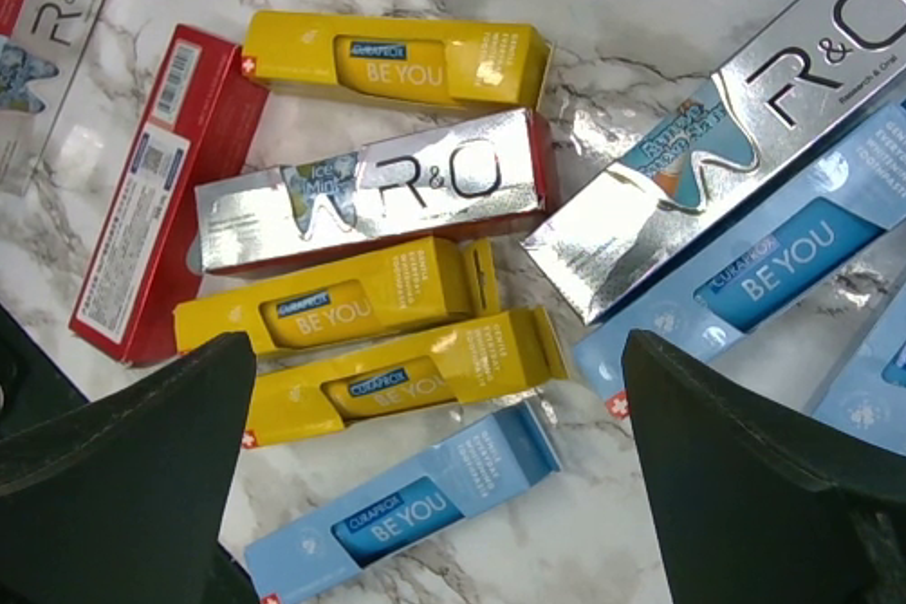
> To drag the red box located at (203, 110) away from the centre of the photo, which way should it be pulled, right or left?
Left.
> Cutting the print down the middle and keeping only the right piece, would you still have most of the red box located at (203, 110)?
No.
